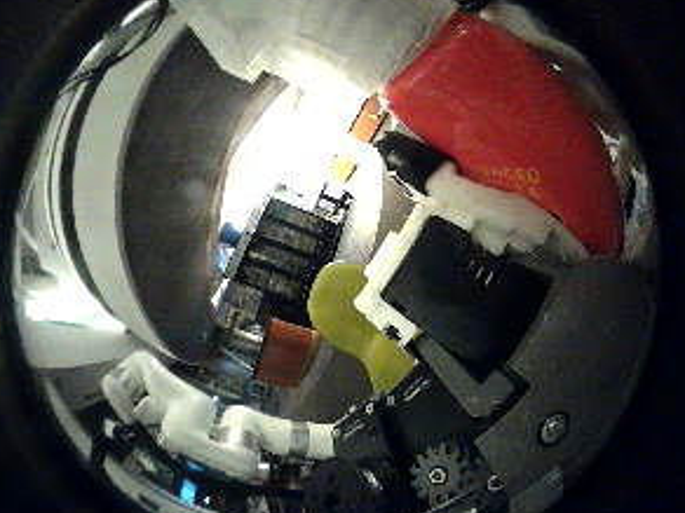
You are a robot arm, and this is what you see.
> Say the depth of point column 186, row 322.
About 102.0 inches.
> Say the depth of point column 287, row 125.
About 149.4 inches.
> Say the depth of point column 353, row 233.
About 125.0 inches.
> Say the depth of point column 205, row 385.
About 133.0 inches.
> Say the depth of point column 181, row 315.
About 94.0 inches.
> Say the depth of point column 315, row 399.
About 82.4 inches.
